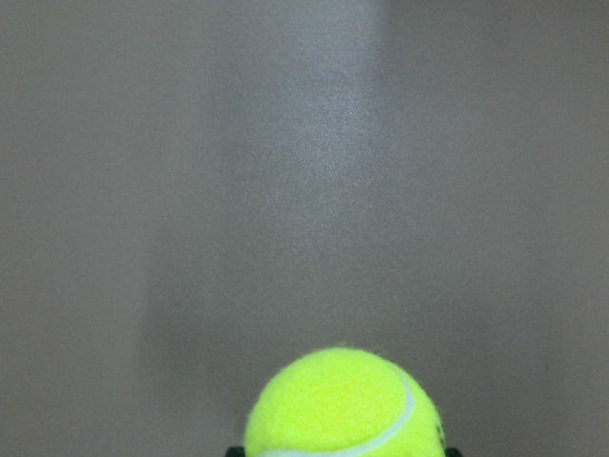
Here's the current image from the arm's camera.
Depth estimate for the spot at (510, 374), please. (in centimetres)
About 18.6 centimetres from the camera.
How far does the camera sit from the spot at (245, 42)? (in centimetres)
The camera is 22.7 centimetres from the spot at (245, 42).
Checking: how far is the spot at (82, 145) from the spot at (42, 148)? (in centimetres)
That's roughly 1.9 centimetres.
